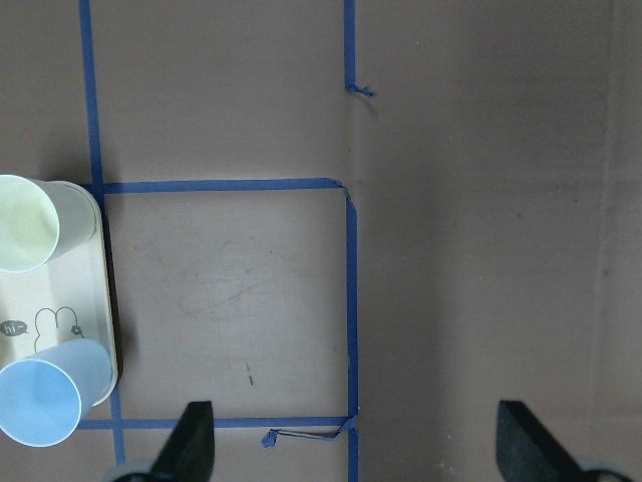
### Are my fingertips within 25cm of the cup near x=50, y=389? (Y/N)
N

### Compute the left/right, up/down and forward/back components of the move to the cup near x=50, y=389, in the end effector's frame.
27.5cm left, 11.4cm down, 27.0cm forward

